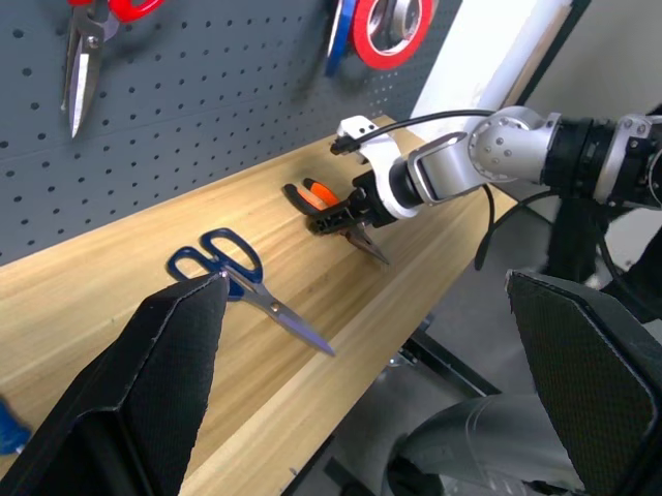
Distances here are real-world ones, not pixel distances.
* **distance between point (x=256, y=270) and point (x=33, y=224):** 18.9 cm
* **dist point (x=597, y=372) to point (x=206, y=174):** 44.7 cm
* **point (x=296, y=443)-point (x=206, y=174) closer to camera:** point (x=296, y=443)
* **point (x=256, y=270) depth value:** 40.1 cm
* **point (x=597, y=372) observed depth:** 6.9 cm
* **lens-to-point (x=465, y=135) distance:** 35.5 cm
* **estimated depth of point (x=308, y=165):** 55.6 cm
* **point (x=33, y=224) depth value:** 33.5 cm
